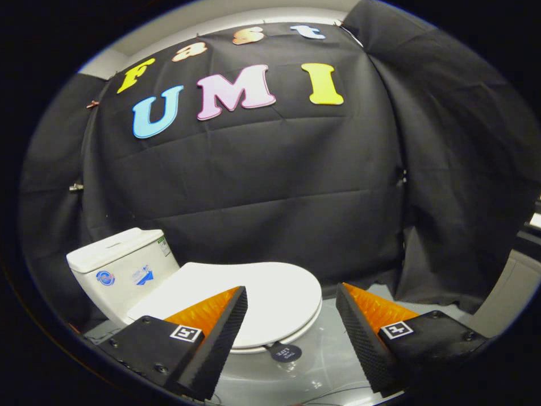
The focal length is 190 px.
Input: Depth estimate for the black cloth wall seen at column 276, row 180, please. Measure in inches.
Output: It's about 29.0 inches away.
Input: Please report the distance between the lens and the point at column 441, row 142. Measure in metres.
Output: 0.452 metres.
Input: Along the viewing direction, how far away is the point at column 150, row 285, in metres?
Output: It's about 0.346 metres away.
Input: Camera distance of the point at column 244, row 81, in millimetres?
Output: Looks like 685 millimetres.
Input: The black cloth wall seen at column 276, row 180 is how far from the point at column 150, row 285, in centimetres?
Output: It's about 60.4 centimetres.
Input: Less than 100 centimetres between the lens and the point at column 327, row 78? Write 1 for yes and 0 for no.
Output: 1
